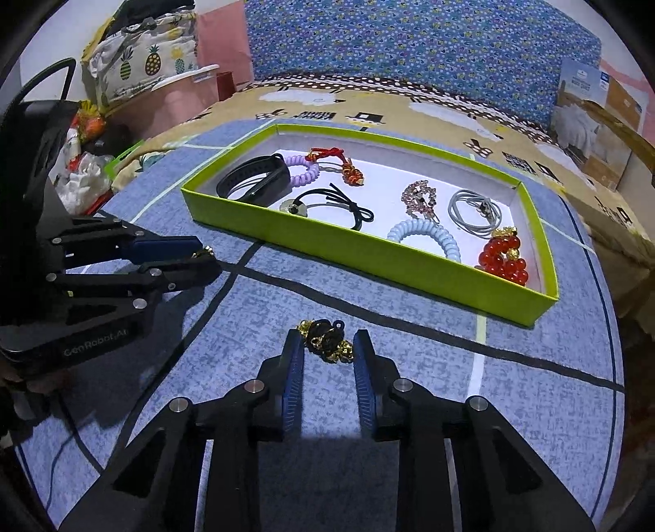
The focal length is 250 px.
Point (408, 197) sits 7.8 inches from the camera.
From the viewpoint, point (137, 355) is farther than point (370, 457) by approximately 1.0 inches.
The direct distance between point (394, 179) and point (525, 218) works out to 5.1 inches.
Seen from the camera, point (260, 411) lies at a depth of 2.7 inches.
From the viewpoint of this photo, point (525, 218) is 6.5 inches away.
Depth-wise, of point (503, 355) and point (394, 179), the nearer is point (503, 355).
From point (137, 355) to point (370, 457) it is 5.5 inches.
